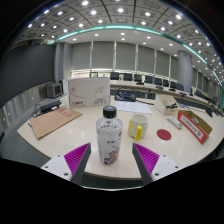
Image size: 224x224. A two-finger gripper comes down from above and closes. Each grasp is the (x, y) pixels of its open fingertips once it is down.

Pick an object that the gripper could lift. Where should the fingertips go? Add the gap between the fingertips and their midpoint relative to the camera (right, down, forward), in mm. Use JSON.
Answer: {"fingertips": [[95, 120], [124, 120]], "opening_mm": 69, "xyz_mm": [-6, 20, 200]}

